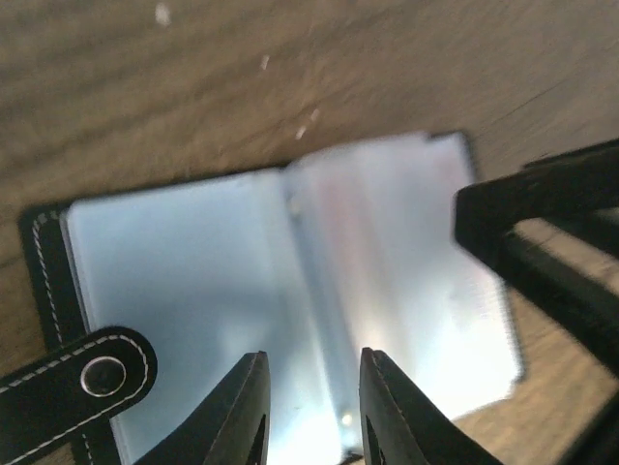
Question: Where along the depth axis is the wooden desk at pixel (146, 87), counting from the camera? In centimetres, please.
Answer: 11.9 centimetres.

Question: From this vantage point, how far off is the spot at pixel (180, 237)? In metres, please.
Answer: 0.111 metres.

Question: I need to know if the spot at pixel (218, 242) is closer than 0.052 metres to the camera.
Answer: No.

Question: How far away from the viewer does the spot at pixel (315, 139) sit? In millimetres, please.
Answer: 136 millimetres.

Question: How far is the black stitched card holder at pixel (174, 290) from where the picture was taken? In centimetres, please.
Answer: 10.9 centimetres.

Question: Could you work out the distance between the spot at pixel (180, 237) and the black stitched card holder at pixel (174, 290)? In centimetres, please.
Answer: 1.5 centimetres.

